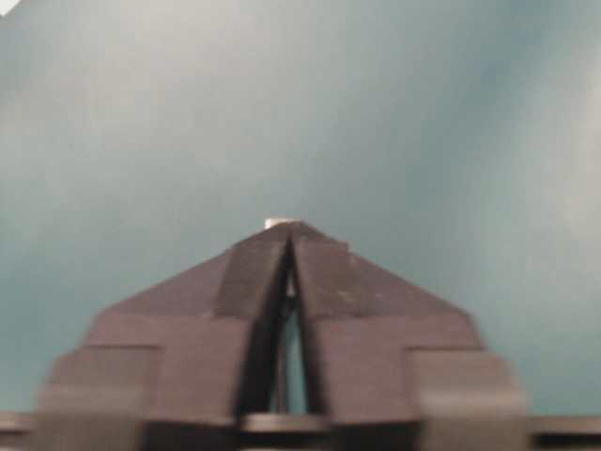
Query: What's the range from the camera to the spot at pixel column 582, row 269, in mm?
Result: Roughly 211 millimeters.
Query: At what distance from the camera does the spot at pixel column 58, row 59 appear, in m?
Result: Depth: 0.282 meters.
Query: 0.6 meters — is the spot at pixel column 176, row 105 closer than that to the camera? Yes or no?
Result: Yes
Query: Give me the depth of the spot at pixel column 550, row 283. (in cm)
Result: About 20.8 centimeters.
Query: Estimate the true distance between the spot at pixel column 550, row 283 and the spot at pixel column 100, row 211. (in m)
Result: They're about 0.166 meters apart.
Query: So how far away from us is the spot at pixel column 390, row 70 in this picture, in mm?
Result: Its depth is about 270 millimeters.
